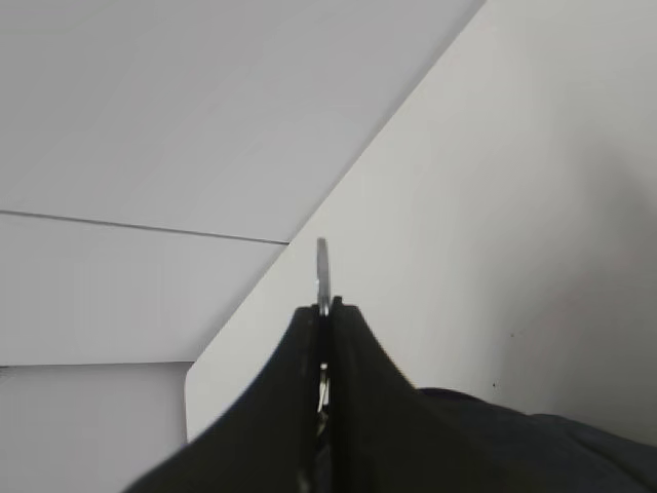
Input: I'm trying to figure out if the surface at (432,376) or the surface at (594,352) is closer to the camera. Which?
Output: That's the surface at (594,352).
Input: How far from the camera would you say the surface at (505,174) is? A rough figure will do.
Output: It's roughly 282 millimetres from the lens.
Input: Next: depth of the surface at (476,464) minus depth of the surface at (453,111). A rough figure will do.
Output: I'd say -263 millimetres.
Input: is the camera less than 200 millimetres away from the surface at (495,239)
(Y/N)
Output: N
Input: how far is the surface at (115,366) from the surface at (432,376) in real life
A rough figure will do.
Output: Estimated: 582 millimetres.
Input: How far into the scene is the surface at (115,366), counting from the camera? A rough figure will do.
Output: 744 millimetres, roughly.
